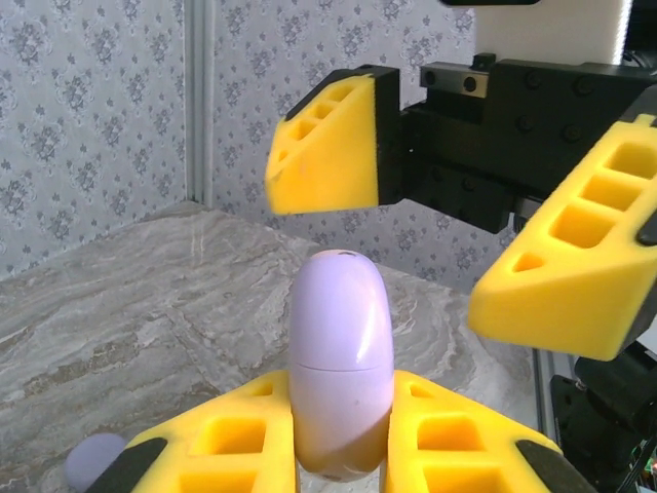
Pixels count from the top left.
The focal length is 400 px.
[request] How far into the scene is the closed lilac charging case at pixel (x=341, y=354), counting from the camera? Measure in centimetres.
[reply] about 6.9 cm
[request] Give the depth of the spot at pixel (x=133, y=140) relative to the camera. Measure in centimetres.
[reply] about 72.2 cm
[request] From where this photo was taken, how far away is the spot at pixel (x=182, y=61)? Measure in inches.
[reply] about 30.4 in
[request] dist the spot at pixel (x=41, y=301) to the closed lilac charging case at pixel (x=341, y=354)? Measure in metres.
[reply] about 0.598 m
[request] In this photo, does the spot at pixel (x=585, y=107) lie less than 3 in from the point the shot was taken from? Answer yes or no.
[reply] no
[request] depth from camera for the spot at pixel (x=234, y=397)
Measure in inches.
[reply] about 2.9 in
